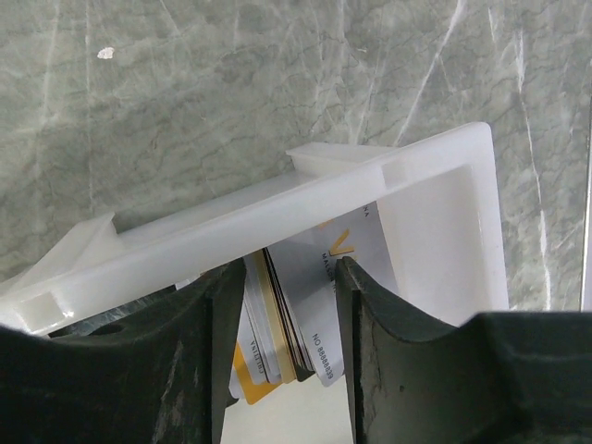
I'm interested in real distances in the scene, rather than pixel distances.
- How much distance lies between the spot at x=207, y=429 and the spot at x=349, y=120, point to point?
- About 5.5 inches apart.
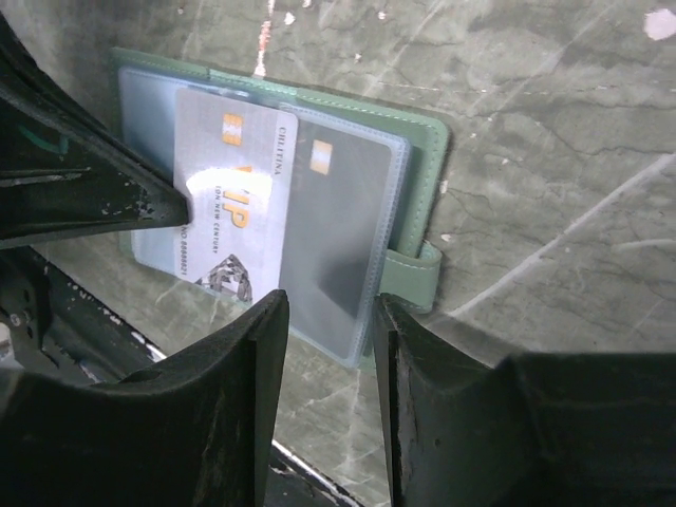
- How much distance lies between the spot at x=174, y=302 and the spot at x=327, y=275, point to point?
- About 4.6 inches apart.
